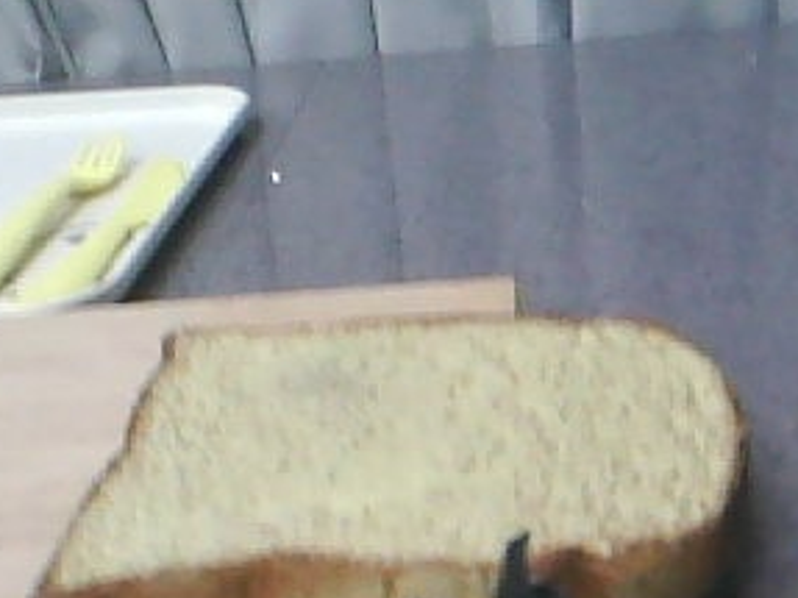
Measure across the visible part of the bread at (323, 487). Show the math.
Physical size: about 14.0 cm
Edges: (79, 506), (744, 455)
Size in the image = sqrt((744 - 79)^2 + (506 - 455)^2) = 667 px
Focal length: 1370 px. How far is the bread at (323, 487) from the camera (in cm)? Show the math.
Distance from the camera = focal length * physical size / size in the image = 1370 * 14.0 / 667 = 28.8 cm
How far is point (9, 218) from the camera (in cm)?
52.7
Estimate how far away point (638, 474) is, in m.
0.282
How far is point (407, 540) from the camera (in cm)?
26.7
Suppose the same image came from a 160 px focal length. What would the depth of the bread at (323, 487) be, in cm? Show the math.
Distance from the camera = focal length * physical size / size in the image = 160 * 14.0 / 667 = 3.4 cm
